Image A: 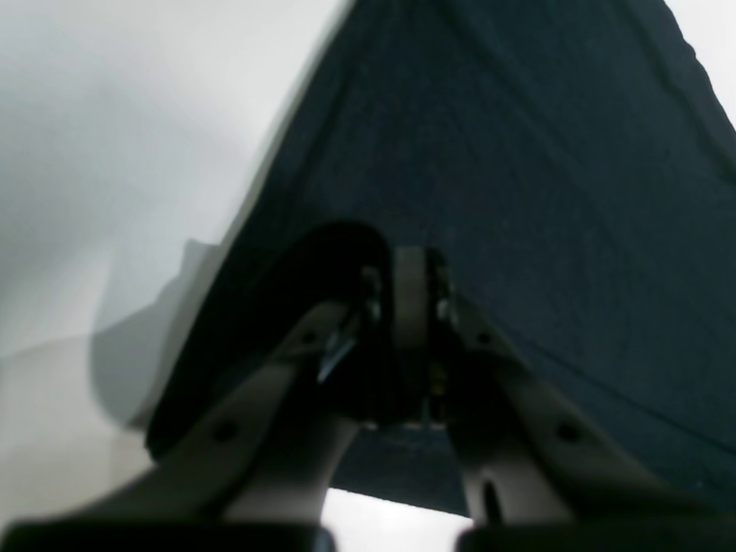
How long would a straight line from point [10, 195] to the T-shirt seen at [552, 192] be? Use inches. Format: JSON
{"answer_in": 9.4}

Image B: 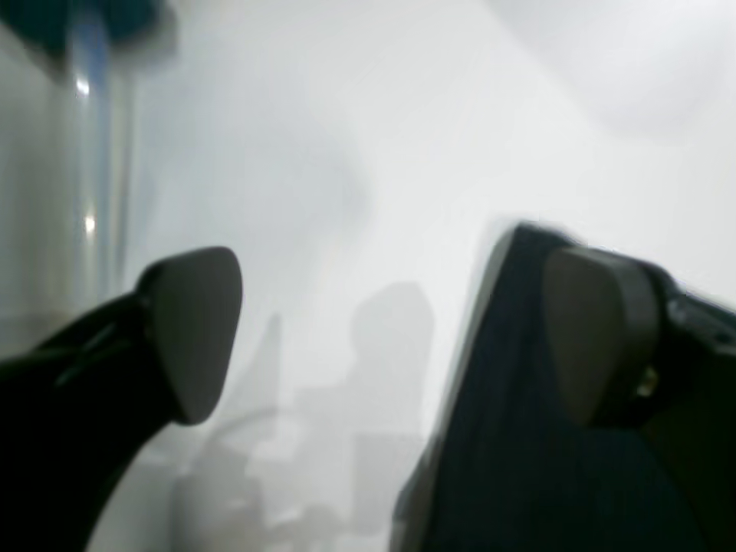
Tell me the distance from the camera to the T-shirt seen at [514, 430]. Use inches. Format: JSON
{"answer_in": 7.3}

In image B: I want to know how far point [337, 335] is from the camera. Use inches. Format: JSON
{"answer_in": 7.1}

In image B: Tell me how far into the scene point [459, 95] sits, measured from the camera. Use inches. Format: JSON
{"answer_in": 7.9}

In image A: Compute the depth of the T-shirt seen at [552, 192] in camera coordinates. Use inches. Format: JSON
{"answer_in": 9.4}

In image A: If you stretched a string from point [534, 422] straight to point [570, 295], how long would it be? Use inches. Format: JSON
{"answer_in": 8.4}

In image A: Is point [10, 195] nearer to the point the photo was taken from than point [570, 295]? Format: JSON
{"answer": true}

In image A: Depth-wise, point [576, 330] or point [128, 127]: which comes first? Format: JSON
{"answer": "point [128, 127]"}

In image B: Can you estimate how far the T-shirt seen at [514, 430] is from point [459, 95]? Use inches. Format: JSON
{"answer_in": 6.3}

